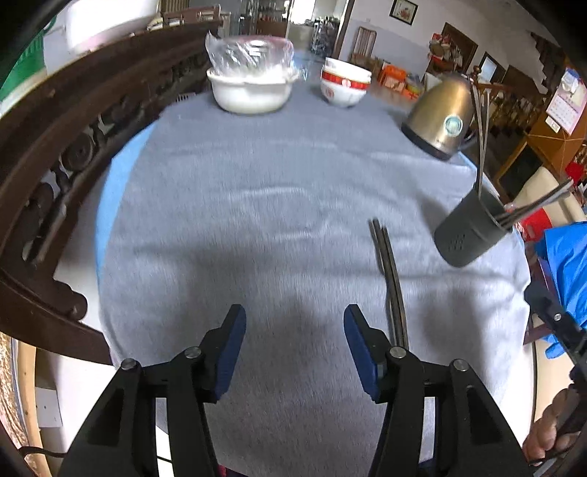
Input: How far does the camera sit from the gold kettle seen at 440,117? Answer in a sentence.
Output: Judging by eye, the gold kettle seen at 440,117 is 0.347 m from the camera.
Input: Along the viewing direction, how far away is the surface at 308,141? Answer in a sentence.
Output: The z-distance from the camera to the surface at 308,141 is 0.344 m.
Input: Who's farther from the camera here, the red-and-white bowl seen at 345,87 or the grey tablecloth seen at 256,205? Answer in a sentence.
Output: Comparing how far the red-and-white bowl seen at 345,87 and the grey tablecloth seen at 256,205 are from the camera, the farther is the red-and-white bowl.
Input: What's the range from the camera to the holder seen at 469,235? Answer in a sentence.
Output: The distance from the camera to the holder seen at 469,235 is 0.215 m.
